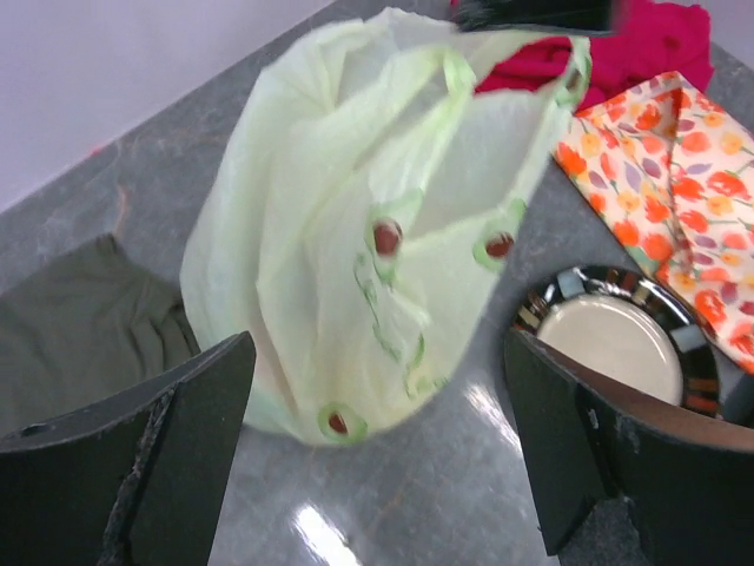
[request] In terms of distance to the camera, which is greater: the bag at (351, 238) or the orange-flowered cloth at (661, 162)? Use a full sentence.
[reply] Of the bag at (351, 238) and the orange-flowered cloth at (661, 162), the one with the larger depth is the orange-flowered cloth.
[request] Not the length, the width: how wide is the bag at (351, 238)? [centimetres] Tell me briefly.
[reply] In reality, the bag at (351, 238) is 23.4 cm wide.
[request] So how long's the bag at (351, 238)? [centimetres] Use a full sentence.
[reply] The actual length of the bag at (351, 238) is close to 38.5 cm.
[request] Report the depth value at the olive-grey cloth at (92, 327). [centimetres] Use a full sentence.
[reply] Seen from the camera, the olive-grey cloth at (92, 327) lies at a depth of 45.0 cm.
